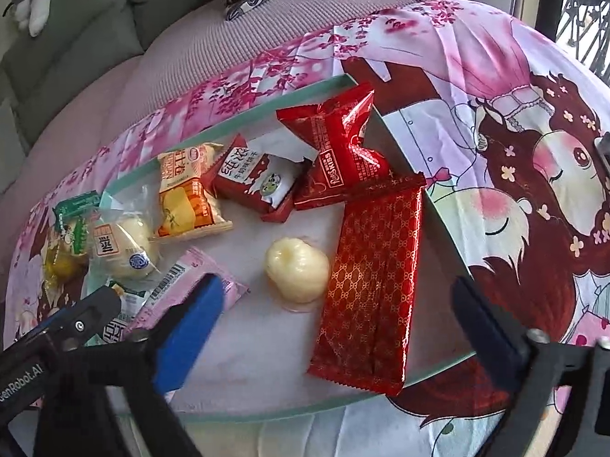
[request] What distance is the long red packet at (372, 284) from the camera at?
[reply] 0.143 m.
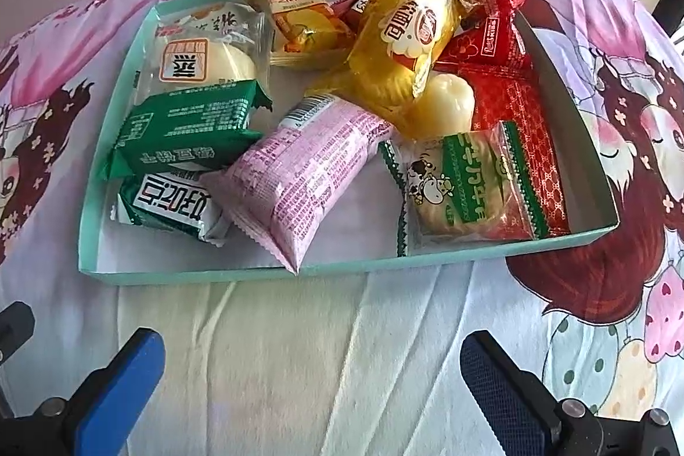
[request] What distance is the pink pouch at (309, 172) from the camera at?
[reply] 0.149 m.
